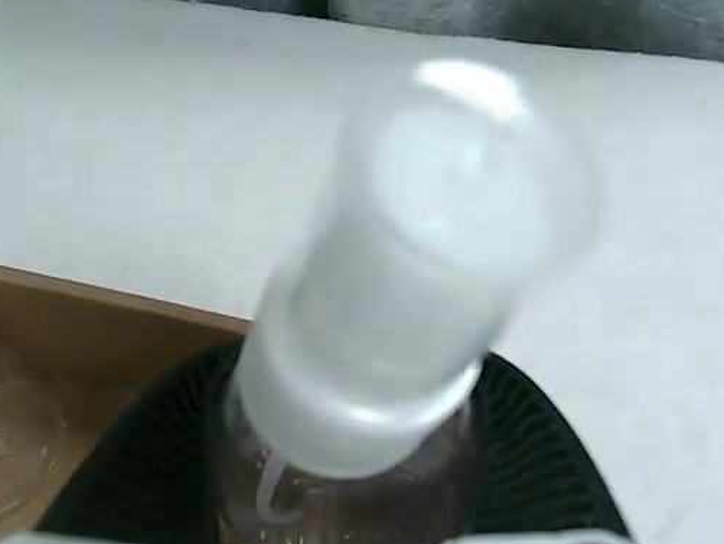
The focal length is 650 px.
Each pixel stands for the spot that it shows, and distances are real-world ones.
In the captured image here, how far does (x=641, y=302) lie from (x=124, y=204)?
18.9 cm

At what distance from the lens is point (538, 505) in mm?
90

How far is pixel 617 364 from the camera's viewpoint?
0.671 ft

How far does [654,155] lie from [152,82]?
0.213 meters

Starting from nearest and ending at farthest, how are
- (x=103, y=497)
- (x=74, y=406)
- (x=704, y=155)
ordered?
(x=103, y=497) → (x=74, y=406) → (x=704, y=155)

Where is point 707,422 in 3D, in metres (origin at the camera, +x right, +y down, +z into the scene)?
(0.102, 0.044, 0.193)

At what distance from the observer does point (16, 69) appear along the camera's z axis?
0.296m

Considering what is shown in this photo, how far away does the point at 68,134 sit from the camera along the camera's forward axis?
270 mm

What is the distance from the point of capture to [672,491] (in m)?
0.181

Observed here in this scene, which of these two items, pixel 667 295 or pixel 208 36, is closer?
pixel 667 295

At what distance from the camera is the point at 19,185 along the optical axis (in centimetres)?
25.3

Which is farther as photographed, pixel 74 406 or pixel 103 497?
pixel 74 406

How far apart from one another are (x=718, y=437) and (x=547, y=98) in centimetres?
15.0

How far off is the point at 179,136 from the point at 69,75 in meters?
0.069

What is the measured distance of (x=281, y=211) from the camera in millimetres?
243

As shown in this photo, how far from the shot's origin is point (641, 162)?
25.6cm

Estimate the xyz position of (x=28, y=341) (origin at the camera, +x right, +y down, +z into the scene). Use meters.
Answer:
(-0.090, 0.019, 0.177)

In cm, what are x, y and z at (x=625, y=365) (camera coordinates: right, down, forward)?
(8.3, 2.9, 20.4)

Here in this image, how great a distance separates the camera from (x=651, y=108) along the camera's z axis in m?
0.274

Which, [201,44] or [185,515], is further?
[201,44]

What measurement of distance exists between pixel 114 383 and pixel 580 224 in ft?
0.536

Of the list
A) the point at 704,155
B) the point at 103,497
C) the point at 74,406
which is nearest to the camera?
the point at 103,497
